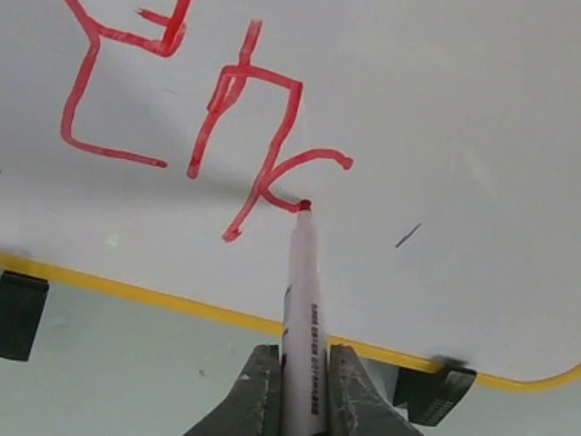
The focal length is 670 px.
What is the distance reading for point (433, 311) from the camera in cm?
22.3

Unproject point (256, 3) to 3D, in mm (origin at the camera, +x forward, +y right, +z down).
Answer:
(151, -7, -47)

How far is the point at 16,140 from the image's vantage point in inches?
6.71

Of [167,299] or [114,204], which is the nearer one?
[114,204]

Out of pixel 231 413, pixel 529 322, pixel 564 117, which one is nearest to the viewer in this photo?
pixel 231 413

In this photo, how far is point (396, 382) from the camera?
10.37 inches

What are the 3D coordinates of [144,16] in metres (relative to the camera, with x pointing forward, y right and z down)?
(0.151, -0.032, -0.044)

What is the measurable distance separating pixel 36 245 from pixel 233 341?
8.0cm

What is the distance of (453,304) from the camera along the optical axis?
0.22m

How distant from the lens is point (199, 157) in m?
0.18

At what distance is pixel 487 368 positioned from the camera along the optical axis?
0.807 ft

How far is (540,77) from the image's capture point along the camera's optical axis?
16.7 cm

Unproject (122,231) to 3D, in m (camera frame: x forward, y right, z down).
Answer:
(0.194, -0.048, 0.004)

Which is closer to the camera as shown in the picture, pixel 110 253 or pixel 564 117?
pixel 564 117

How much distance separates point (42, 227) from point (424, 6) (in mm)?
118

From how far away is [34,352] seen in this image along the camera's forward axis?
0.22 meters

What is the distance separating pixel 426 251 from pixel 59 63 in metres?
0.12

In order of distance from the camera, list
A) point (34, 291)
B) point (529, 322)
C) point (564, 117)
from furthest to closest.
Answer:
point (529, 322) > point (34, 291) > point (564, 117)

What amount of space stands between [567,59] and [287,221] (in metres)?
0.09

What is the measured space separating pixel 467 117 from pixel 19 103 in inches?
4.38

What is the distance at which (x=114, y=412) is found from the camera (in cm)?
22.6

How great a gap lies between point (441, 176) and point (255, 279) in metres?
0.07

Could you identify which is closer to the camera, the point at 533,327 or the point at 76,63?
the point at 76,63
